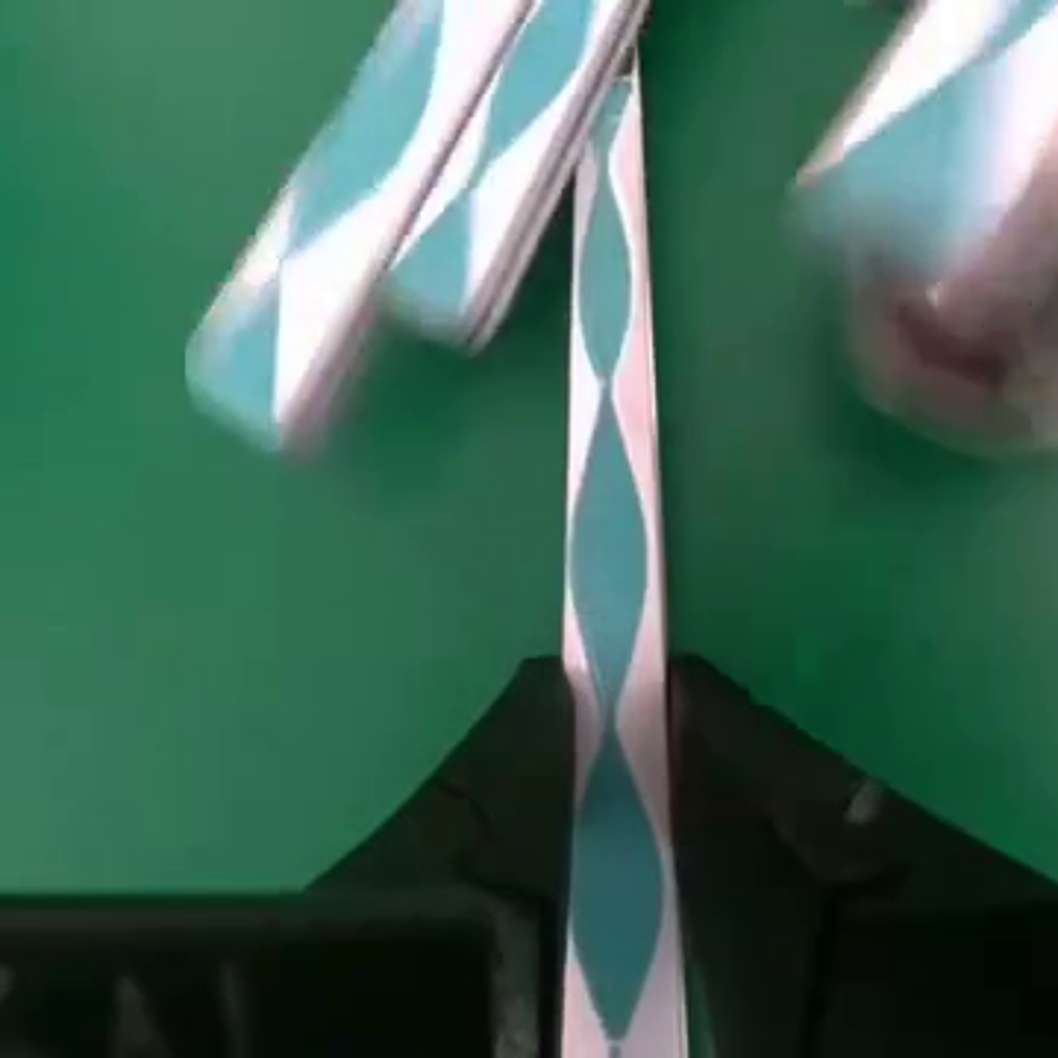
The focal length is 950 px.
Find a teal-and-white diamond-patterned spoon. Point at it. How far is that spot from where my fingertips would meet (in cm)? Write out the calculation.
Where the fingertips would meet: pixel (615, 702), depth: about 10.9 cm
Teal-and-white diamond-patterned spoon: pixel (609, 559), depth: about 9.9 cm
Ahead = object depth - fingertip depth = 9.9 - 10.9 = -1.0 cm
Right of the fingertips: about -0.2 cm
Down from the fingertips: about -1.6 cm
Total distance = sqrt(ahead^2 + right^2 + down^2) = sqrt((-1.0)^2 + (-0.2)^2 + (-1.6)^2) = 1.9 cm
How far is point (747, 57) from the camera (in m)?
0.097
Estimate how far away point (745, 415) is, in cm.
9.8
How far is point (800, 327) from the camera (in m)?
0.096
